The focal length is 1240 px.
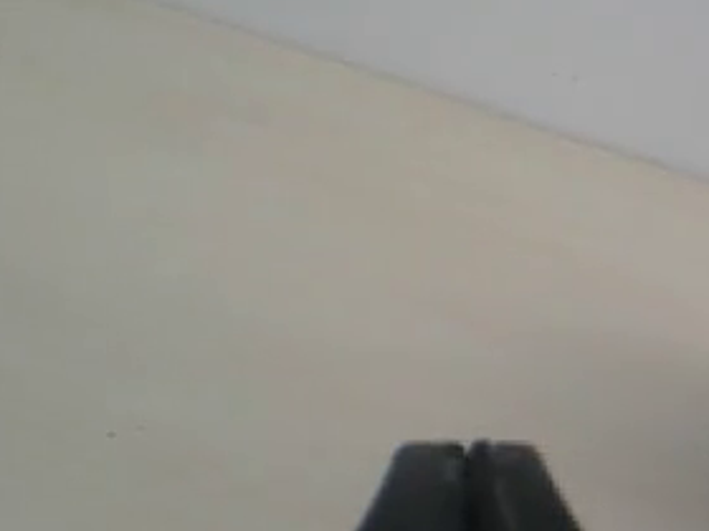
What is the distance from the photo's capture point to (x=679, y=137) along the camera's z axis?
2.258ft

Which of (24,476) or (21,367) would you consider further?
(21,367)

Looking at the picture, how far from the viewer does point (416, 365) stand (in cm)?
48.8

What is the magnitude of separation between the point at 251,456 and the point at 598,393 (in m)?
0.15

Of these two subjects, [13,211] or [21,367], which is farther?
[13,211]

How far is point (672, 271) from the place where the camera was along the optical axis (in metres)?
0.59

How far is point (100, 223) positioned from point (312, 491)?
167 mm

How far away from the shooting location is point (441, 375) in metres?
0.48

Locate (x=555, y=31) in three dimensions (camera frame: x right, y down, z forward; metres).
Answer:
(0.111, -0.130, 0.677)

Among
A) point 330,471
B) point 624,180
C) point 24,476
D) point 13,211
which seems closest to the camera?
point 24,476

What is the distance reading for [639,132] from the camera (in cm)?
69.3

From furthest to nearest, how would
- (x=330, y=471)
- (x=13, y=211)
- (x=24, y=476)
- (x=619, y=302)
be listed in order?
(x=619, y=302)
(x=13, y=211)
(x=330, y=471)
(x=24, y=476)

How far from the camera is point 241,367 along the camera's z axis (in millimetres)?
464

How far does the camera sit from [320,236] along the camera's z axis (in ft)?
1.81

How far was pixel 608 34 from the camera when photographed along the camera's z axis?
26.34 inches

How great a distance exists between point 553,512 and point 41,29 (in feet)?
2.01

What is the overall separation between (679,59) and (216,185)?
27.0 cm

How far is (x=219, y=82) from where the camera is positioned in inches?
26.07

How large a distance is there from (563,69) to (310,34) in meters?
0.15

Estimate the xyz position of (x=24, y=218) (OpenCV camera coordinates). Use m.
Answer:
(-0.132, -0.019, 0.515)

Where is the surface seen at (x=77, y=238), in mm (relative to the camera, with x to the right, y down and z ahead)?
(-110, -11, 511)

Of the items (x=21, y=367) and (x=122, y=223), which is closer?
(x=21, y=367)

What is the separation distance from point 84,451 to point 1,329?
67mm
